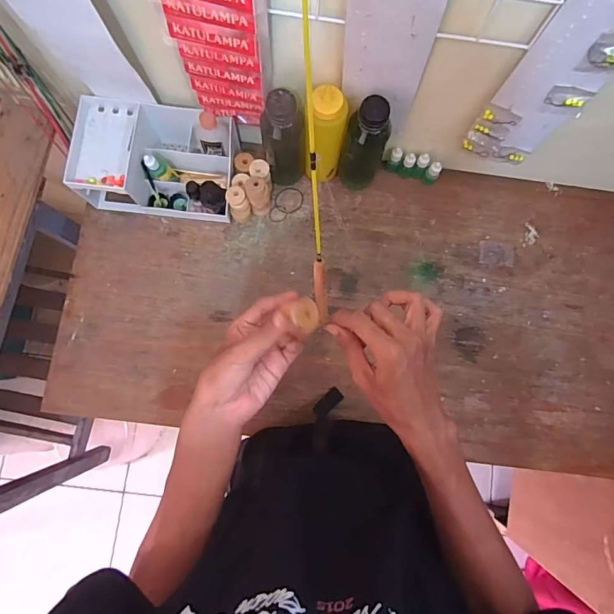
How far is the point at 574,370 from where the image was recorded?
0.68 meters

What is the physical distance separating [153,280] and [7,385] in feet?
2.73

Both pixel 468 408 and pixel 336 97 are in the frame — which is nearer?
pixel 336 97

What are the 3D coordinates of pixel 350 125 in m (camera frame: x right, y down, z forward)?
(0.061, -0.256, 0.582)

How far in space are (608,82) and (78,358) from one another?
0.81 m

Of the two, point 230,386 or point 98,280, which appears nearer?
point 230,386

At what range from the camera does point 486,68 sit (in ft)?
1.67

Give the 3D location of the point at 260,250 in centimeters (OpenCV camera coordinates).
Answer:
(-7.9, -9.6, 70.0)

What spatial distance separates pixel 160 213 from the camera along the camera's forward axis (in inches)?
27.30

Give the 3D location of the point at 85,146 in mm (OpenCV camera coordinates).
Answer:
(-337, -245, 639)

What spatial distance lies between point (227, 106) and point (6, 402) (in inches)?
36.33

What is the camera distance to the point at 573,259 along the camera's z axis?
708 millimetres

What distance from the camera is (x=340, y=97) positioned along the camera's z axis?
543 mm

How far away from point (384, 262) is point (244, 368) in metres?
0.39

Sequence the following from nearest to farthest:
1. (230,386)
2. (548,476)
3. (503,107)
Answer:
1. (230,386)
2. (503,107)
3. (548,476)

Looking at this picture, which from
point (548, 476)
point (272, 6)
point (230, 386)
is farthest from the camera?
point (548, 476)

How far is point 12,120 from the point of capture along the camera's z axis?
642mm

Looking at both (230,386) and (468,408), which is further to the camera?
(468,408)

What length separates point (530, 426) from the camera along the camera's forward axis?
65.6cm

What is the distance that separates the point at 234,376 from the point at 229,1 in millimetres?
368

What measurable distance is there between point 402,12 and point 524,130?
0.25 meters

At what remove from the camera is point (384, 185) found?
724 millimetres

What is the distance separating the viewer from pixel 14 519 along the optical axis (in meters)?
1.35
